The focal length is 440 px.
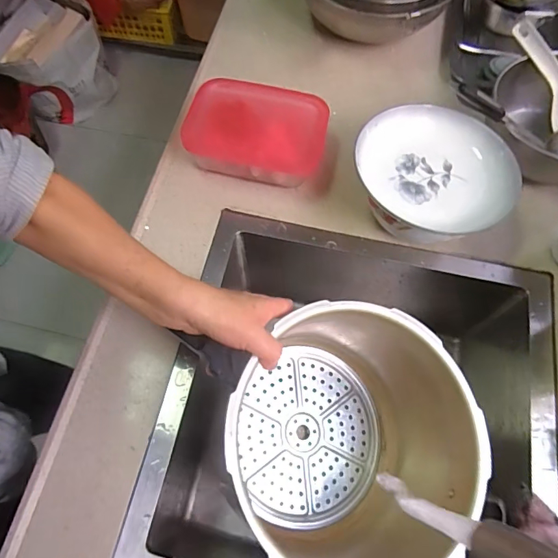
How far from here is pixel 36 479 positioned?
42.1cm

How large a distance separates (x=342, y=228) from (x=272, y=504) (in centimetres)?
34.3

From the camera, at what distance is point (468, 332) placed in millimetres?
652

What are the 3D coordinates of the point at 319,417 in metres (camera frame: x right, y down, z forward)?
(0.051, 0.177, 0.562)

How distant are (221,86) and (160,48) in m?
1.29

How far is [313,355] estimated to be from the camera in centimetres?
57.8

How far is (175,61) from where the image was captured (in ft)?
5.43

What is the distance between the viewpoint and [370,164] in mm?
499

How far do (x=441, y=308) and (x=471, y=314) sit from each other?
3.7 cm

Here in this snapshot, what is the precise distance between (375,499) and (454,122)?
45.9cm

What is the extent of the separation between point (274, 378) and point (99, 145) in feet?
4.43

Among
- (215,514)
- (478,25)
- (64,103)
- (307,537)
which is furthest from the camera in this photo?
(64,103)

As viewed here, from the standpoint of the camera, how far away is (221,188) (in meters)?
0.57

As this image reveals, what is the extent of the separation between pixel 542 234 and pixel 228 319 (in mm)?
429

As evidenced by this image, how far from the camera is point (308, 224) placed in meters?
0.56

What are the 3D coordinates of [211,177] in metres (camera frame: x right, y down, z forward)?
(-0.092, -0.136, 0.580)

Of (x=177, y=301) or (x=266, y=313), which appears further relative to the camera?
(x=266, y=313)

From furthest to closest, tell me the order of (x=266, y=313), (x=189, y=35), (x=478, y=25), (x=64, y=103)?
1. (x=189, y=35)
2. (x=64, y=103)
3. (x=478, y=25)
4. (x=266, y=313)

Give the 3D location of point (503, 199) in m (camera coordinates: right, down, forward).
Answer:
(0.240, -0.085, 0.488)

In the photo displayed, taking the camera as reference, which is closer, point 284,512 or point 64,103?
point 284,512

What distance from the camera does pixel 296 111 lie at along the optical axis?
563mm

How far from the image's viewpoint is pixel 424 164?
522mm

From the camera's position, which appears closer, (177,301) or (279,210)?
(177,301)
